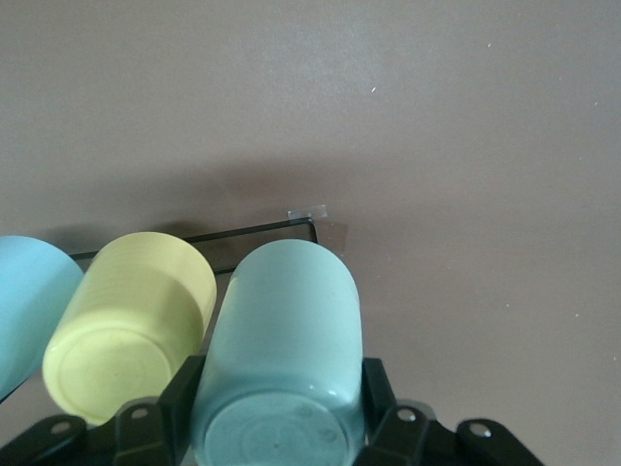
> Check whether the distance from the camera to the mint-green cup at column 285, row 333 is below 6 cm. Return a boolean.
False
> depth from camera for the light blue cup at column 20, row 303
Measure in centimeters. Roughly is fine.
Roughly 19 cm.
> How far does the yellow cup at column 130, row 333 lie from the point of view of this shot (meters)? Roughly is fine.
The yellow cup at column 130, row 333 sits about 0.17 m away.
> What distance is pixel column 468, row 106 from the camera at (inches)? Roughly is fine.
It's about 11 in away.
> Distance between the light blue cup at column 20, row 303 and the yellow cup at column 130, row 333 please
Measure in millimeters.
That's roughly 68 mm.
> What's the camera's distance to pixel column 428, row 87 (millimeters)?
Close to 285 mm.
